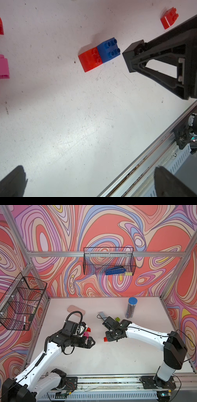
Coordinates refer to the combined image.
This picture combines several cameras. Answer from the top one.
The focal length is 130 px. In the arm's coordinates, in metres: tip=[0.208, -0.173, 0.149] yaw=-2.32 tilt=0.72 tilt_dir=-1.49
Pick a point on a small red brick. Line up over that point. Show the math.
Small red brick: pixel (168, 17)
Where the gripper would land: (45, 136)
Error right in the picture: about 0.330 m
Error up in the picture: about 0.275 m
Picture right, in the arm's axes = (cos(yaw), sin(yaw)) = (cos(-2.32), sin(-2.32)) = (-0.681, -0.732)
Picture up, in the arm's axes = (-sin(yaw), cos(yaw)) = (0.732, -0.681)
Move = error right * picture right + error up * picture up = 0.330 * (-0.681, -0.732) + 0.275 * (0.732, -0.681) = (-0.023, -0.429) m
Target = tip + move = (0.208, -0.173) + (-0.023, -0.429) = (0.185, -0.602) m
Length of the move = sqrt((-0.023)^2 + (-0.429)^2) = 0.430 m
Already lined up (within 0.02 m)? 0.430 >= 0.02, so no
